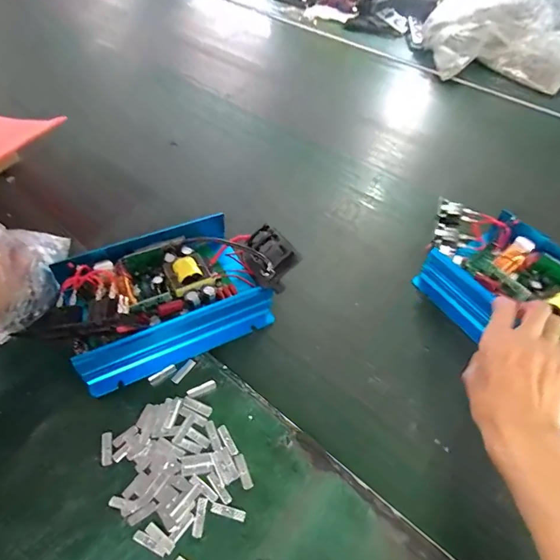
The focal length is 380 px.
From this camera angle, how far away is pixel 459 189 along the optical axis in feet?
4.084

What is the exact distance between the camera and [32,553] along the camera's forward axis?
1.003 ft

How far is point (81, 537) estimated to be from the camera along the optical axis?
31.5cm

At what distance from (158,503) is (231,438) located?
8.4 centimetres

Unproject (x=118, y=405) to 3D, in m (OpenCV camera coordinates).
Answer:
(-0.169, 0.131, 0.384)

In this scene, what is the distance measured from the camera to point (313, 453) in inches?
14.40

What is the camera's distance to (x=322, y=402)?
1.874 feet

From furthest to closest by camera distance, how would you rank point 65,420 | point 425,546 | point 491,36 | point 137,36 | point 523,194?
point 137,36 → point 523,194 → point 491,36 → point 65,420 → point 425,546

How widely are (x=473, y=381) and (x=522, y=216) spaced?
0.946 metres

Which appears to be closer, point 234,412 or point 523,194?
point 234,412

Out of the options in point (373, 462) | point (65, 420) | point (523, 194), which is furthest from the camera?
point (523, 194)

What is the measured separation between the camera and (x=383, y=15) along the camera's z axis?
3.103 feet

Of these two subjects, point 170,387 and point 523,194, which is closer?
point 170,387

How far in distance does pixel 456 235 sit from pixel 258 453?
1.241 feet

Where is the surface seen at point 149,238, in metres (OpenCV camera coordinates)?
(-0.163, -0.051, 0.465)

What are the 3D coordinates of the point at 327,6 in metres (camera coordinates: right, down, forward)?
(0.116, -0.677, 0.965)

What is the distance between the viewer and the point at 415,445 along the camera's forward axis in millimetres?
523

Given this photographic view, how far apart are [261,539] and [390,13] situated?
1096 millimetres

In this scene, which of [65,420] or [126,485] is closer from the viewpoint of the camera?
[126,485]

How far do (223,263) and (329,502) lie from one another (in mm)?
305

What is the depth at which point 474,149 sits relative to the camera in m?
1.169

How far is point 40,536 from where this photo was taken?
313 mm

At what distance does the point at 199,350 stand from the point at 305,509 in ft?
0.649
